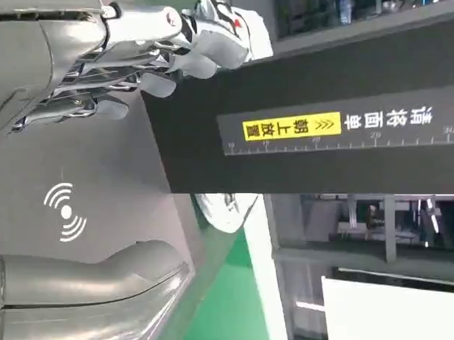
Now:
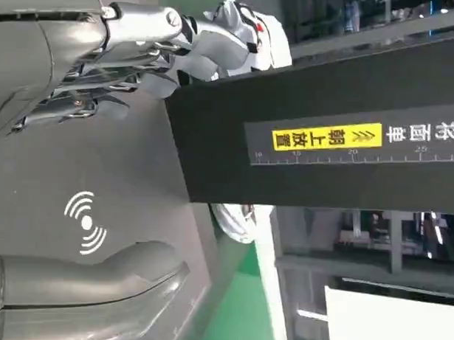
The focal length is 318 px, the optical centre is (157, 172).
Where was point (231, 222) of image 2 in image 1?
[214, 212]
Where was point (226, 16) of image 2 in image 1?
[203, 14]
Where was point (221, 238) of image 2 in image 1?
[207, 229]
